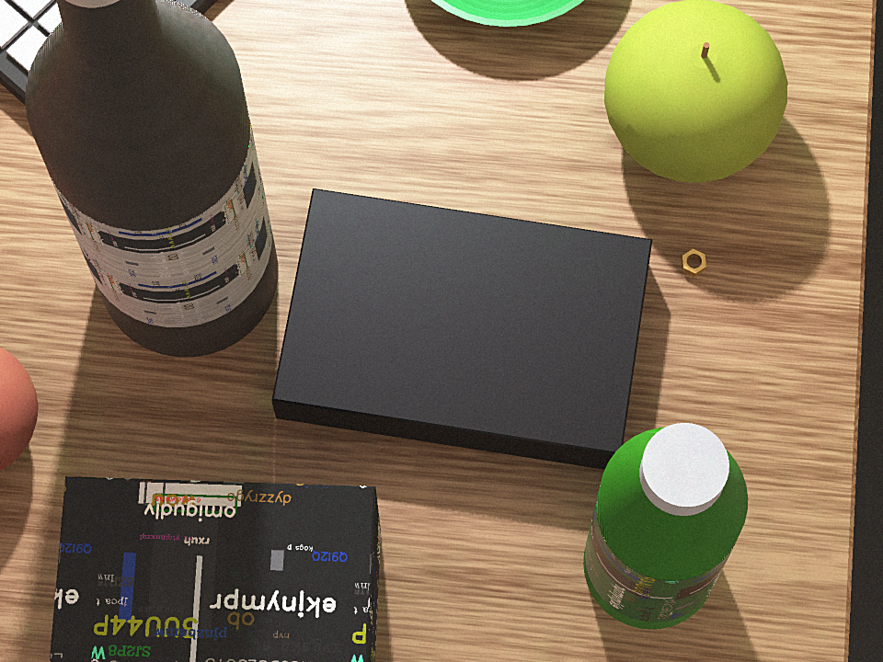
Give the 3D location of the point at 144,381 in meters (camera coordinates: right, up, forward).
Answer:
(-0.124, -0.021, 0.996)

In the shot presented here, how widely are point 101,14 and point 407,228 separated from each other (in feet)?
0.878

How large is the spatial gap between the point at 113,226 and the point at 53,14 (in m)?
0.206

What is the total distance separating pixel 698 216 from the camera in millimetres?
1018

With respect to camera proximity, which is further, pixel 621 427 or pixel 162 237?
pixel 621 427

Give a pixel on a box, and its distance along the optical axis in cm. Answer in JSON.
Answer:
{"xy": [463, 329], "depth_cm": 97.4}

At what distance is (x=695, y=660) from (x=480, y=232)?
0.196 meters

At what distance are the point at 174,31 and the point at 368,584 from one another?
22.7 centimetres

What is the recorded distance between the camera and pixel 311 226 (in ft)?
3.241

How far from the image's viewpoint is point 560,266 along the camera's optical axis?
982 millimetres

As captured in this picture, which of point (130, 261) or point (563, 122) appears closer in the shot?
point (130, 261)

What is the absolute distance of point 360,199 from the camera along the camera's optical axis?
992 mm

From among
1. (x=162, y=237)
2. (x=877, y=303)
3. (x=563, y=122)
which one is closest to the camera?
(x=162, y=237)

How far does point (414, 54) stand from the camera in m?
1.042

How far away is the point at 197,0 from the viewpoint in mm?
1035

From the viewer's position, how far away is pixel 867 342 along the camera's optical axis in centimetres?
165.5

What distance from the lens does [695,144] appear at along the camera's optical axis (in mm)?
969

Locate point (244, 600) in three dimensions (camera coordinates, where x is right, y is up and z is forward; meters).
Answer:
(-0.074, -0.101, 0.891)
